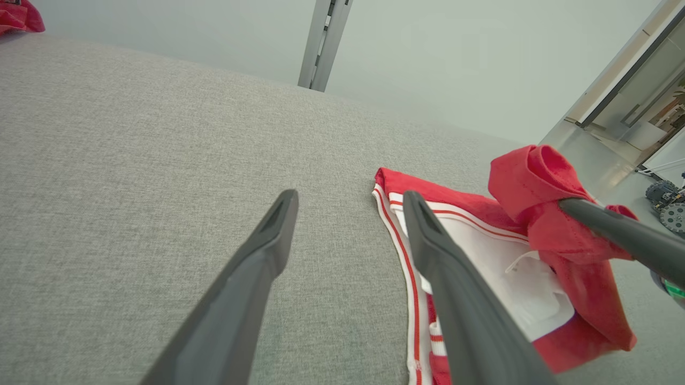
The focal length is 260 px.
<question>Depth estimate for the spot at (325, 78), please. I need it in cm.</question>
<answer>70.3 cm</answer>
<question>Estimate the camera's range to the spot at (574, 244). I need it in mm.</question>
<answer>161 mm</answer>
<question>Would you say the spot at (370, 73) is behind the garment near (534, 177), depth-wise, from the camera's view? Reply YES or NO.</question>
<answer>YES</answer>
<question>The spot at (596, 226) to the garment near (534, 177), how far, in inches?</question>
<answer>1.8 in</answer>
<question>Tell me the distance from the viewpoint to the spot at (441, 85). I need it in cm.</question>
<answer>79.6 cm</answer>
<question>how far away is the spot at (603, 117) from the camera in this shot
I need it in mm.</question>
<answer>3557 mm</answer>
